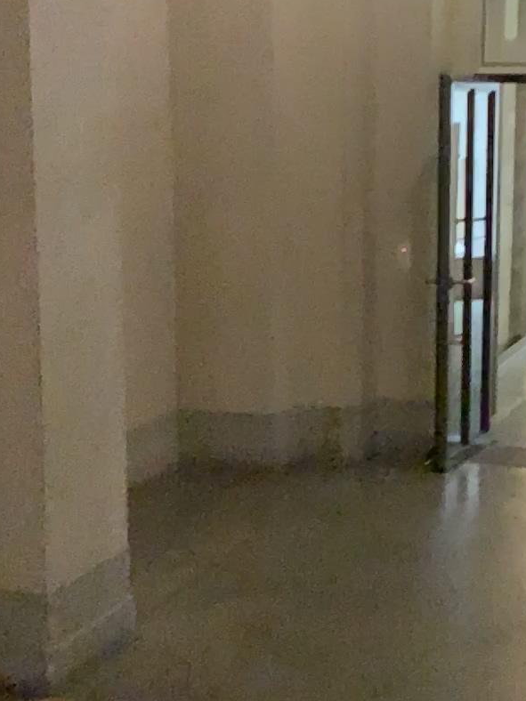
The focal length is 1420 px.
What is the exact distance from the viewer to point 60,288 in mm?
4533

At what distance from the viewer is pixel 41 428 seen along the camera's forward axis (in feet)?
14.8

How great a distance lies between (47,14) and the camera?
439 centimetres

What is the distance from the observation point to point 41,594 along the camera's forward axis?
458cm
